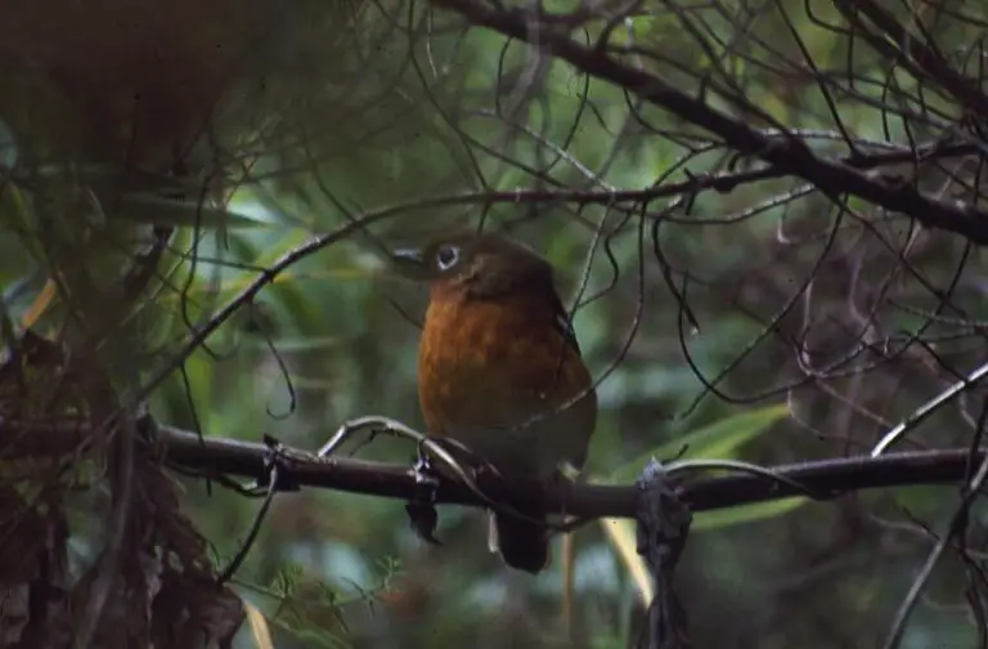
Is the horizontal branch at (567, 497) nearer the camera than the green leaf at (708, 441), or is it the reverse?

The horizontal branch

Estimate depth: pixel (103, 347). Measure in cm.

66.8 cm

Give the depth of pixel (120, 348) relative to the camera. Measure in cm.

66.7 cm

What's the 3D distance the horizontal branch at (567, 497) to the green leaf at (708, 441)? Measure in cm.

20.2 cm

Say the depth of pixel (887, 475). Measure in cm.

73.2 cm

